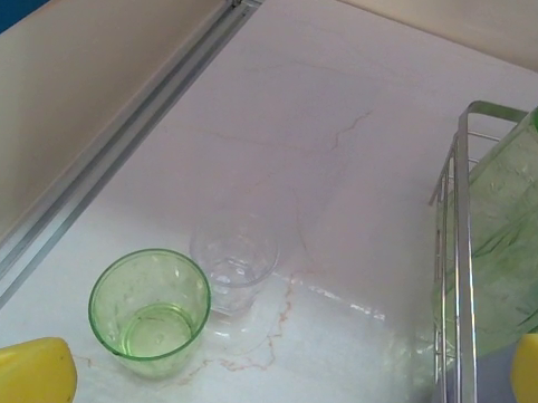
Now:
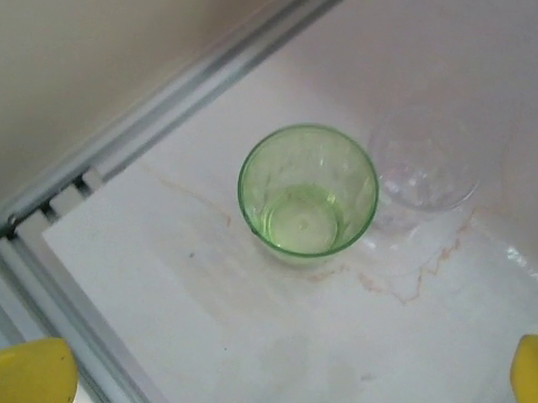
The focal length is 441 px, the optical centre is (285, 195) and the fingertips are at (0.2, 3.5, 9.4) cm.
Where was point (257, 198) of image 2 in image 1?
[111, 329]
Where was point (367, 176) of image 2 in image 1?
[196, 275]
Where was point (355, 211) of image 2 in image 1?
[198, 308]
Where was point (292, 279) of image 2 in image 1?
[165, 389]
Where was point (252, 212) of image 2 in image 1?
[110, 342]
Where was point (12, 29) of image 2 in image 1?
out of view
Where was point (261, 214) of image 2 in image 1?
[119, 342]
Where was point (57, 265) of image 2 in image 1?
out of view
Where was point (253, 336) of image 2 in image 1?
out of view
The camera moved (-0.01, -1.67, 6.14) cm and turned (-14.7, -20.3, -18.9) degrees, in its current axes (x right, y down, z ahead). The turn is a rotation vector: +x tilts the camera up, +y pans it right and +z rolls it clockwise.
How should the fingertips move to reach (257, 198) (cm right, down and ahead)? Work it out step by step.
Match in image 1: (111, 329)
Lens distortion: small
Without the rotation = (111, 329) rotated by (14.7, 20.3, 18.9) degrees = (264, 175)
Disparity in y = 175 - 198 = -23 px
Pixels from centre = 175 - 195 = -20 px
Depth = (focal length * move down - pixels from centre * move ahead) / disparity = (441 * (-1.67) - (-20) * 6.14) / (-23) = (-736.47 - (-122.8)) / (-23) = -613.67 / (-23) = 26.7 cm
Right of the camera = (x - centre x) * depth / focal length = (257 - 285) * 26.7 / 441 = -1.7 cm
Down from the camera = (y - centre y) * depth / focal length = (198 - 195) * 26.7 / 441 = 0.2 cm
From the fingertips = (right, down, depth) - fingertips = (-1.7, 0.2, 26.7) - (0.2, 3.5, 9.4) = (-1.9, -3.3, 17.3) cm
Between the fingers? no
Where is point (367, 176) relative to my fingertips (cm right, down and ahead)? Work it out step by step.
Match in image 1: (196, 275)
Lens distortion: small
Without the rotation = (196, 275) rotated by (14.7, 20.3, 18.9) degrees = (350, 155)
Disparity in y = 155 - 176 = -21 px
Pixels from centre = 155 - 195 = -40 px
Depth = (focal length * move down - pixels from centre * move ahead) / disparity = (441 * (-1.67) - (-40) * 6.14) / (-21) = (-736.47 - (-245.6)) / (-21) = -490.87 / (-21) = 23.4 cm
Right of the camera = (x - centre x) * depth / focal length = (367 - 285) * 23.4 / 441 = 4.4 cm
Down from the camera = (y - centre y) * depth / focal length = (176 - 195) * 23.4 / 441 = -1.0 cm
From the fingertips = (right, down, depth) - fingertips = (4.4, -1.0, 23.4) - (0.2, 3.5, 9.4) = (4.2, -4.5, 14.0) cm
Between the fingers? no
